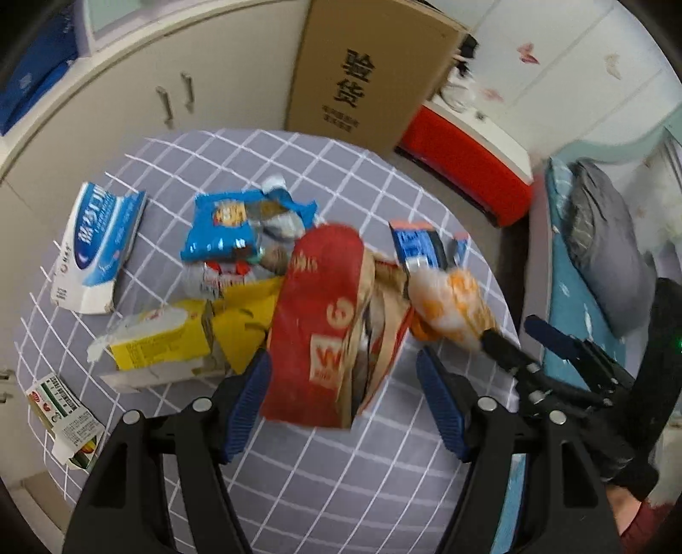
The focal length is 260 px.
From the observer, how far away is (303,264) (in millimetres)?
146

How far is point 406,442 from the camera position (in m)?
0.19

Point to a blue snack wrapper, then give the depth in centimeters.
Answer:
[239,226], 16.3 centimeters

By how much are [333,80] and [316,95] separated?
10.6cm

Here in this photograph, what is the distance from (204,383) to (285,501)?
0.381ft

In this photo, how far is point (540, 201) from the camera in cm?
102.7

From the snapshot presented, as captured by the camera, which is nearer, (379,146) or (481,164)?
(379,146)

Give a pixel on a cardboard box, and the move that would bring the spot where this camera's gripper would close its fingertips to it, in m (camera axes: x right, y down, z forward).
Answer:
(371, 68), offset (0.088, -0.707, 0.474)

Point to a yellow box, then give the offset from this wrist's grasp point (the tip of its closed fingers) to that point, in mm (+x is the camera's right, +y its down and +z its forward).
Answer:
[166,341], offset (-106, -1, -2)

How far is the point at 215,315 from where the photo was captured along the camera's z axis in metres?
0.15

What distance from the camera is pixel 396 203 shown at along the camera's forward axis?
26.0 centimetres

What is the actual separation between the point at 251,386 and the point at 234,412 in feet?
0.06

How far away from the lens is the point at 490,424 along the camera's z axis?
0.06 metres

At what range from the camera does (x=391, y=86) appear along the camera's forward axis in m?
0.64

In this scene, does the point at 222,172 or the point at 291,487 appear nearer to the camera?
the point at 291,487

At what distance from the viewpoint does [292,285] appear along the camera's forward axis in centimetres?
14.8

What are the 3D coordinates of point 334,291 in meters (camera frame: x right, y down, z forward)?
(-0.005, 0.003, 0.143)

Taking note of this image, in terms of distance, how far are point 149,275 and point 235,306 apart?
3.81 inches

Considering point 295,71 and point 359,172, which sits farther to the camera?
point 295,71

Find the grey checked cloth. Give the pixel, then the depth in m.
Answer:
[341,477], 0.171 m

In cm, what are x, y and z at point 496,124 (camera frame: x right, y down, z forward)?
(86.7, -91.1, 108.6)
